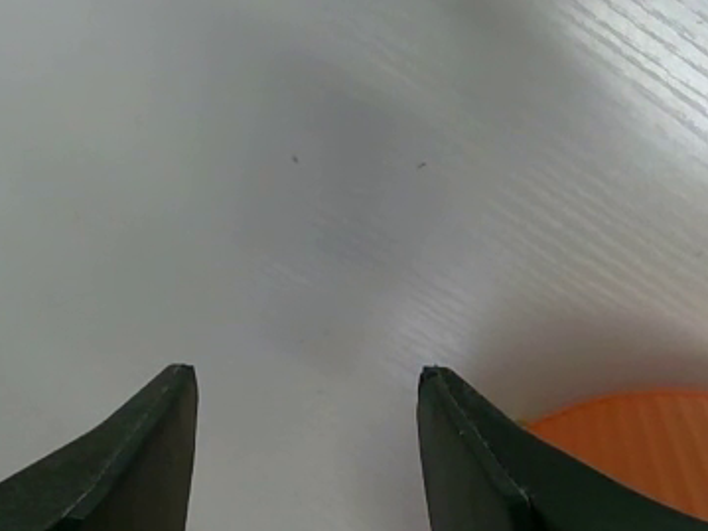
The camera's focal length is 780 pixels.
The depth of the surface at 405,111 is 24 cm.
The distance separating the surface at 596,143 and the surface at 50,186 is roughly 19 cm.
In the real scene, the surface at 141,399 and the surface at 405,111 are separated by 15 cm, point to point.
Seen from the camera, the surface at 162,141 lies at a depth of 26 cm.
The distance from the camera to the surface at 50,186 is 27 cm.
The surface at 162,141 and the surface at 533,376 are 15 cm apart.
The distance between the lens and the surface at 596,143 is 23 cm.
